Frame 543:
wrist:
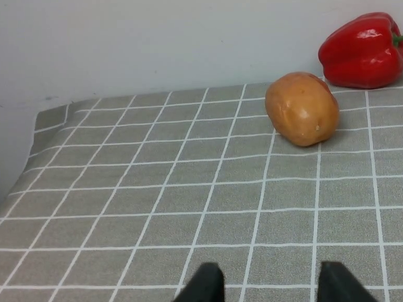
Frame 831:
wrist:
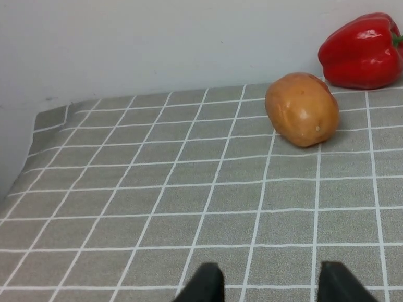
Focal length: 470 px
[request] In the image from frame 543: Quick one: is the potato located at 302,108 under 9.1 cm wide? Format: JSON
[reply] {"answer": true}
